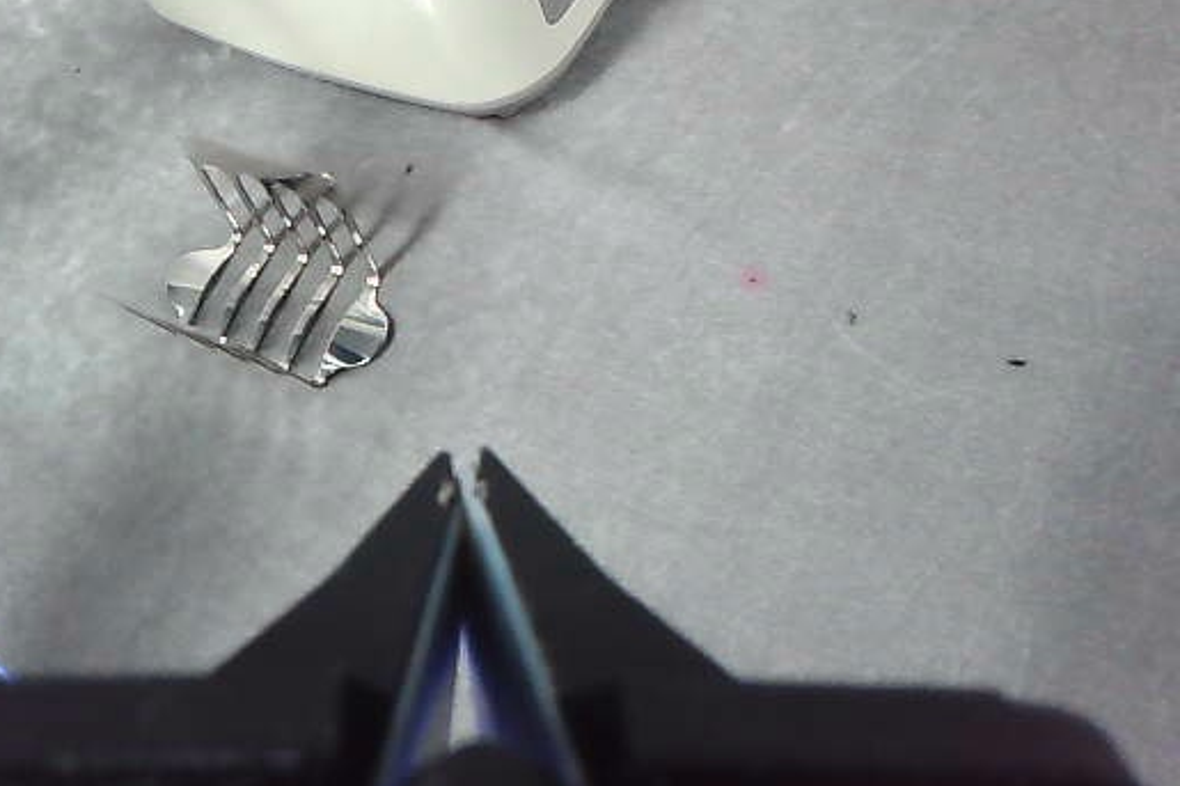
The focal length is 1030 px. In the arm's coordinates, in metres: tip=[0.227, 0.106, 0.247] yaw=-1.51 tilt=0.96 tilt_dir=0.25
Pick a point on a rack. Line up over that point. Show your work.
Rack: pixel (276, 278)
Spot straight below the gripper: (652, 782)
Error right in the image ≈ -0.143 m
Error up in the image ≈ 0.198 m
Image right, in the arm's axes = (cos(yaw), sin(yaw)) = (cos(-1.51), sin(-1.51)) = (0.061, -0.998)
Image up, in the arm's axes = (-sin(yaw), cos(yaw)) = (0.998, 0.061)
Move = error right × image right + error up × image up = -0.143 × (0.061, -0.998) + 0.198 × (0.998, 0.061) = (0.189, 0.155) m
New position = tip + move = (0.227, 0.106) + (0.189, 0.155) = (0.416, 0.261) m
Length of the move = √(0.189² + 0.155²) = 0.244 m
Lined up before moving (within 0.02 m)? 0.244 ≥ 0.02, so no
